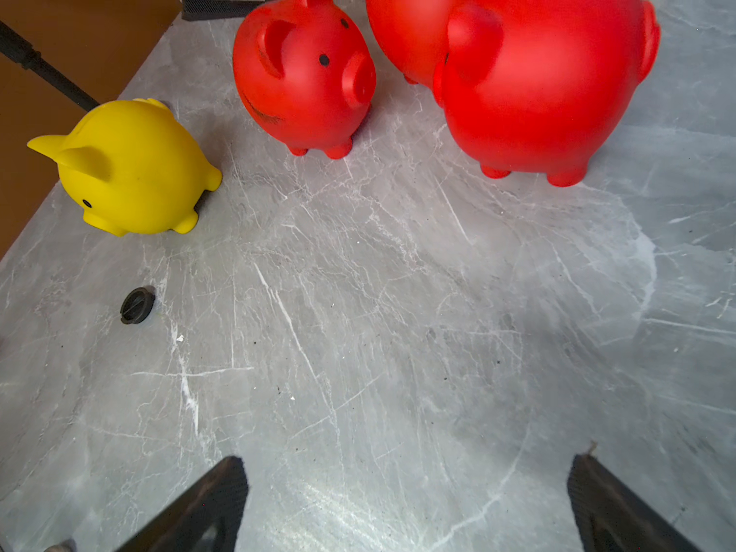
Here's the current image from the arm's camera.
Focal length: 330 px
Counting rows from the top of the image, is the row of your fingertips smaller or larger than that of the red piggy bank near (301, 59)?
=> Larger
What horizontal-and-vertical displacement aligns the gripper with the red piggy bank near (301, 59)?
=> 3.2 inches to the left, then 4.7 inches up
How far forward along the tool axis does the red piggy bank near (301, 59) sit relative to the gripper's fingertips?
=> Approximately 8.8 inches
